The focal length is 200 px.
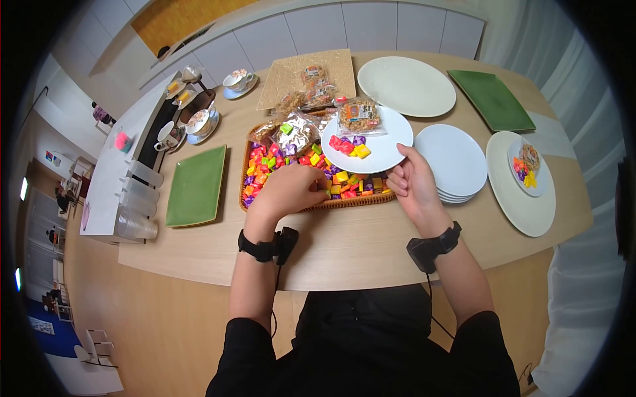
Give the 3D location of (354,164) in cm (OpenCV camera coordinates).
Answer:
(6.0, -7.5, 34.9)

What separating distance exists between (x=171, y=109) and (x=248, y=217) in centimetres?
75.3

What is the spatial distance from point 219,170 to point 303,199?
1.039ft

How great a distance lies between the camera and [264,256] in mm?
324

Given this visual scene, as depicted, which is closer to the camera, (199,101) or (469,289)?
(469,289)

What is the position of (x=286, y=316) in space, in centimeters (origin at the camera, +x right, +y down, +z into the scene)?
(-19.7, 63.5, 105.5)

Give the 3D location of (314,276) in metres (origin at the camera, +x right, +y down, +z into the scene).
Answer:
(-0.011, 0.140, 0.401)

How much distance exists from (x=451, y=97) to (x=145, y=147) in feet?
3.455

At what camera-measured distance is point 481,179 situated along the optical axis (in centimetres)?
31.8

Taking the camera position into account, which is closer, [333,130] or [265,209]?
[265,209]

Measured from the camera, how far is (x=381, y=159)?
0.335 metres

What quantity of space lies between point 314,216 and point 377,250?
0.153 meters

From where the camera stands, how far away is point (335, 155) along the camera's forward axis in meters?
0.363

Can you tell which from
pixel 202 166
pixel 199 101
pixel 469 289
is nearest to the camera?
pixel 469 289

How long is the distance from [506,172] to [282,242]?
1.886 feet

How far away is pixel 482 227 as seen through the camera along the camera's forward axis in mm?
347

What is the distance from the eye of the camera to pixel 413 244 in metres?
0.306

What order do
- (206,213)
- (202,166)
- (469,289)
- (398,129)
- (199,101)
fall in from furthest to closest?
(199,101) > (202,166) > (206,213) > (398,129) > (469,289)

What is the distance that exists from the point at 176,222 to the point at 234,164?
0.828 feet

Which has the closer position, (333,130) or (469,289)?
(469,289)

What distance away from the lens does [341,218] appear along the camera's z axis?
1.414ft

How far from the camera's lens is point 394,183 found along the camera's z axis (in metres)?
0.328

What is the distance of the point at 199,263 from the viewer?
47.3 centimetres
